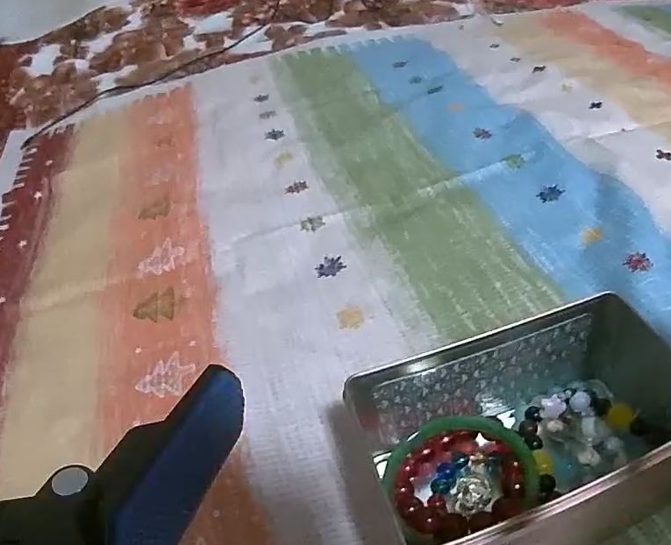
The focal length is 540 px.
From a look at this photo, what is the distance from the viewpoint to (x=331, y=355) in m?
0.335

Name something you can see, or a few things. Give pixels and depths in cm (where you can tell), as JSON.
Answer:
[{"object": "green bangle", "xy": [401, 456]}, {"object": "metal tin", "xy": [542, 517], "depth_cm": 16.8}, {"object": "striped cloth", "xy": [450, 135], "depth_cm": 51.7}]

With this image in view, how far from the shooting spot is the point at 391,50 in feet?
2.383

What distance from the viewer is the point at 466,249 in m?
0.389

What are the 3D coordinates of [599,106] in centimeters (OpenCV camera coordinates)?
(28.7, -18.4, 52.3)

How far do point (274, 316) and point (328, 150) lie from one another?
0.745ft

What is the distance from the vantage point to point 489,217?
0.413 m

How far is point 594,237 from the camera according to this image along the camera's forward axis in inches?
14.61

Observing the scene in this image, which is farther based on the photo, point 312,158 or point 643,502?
point 312,158

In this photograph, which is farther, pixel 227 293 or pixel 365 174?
pixel 365 174

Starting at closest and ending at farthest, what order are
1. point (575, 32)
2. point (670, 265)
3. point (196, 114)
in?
point (670, 265), point (196, 114), point (575, 32)

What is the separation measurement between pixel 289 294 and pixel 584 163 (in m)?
0.287

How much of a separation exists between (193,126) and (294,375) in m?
0.409

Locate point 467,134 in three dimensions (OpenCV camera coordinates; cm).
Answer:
(13.0, -13.8, 51.5)

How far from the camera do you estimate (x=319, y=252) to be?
416 millimetres

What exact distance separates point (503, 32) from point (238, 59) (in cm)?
41.3

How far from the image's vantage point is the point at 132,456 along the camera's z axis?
0.086m

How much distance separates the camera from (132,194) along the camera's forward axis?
0.529 meters
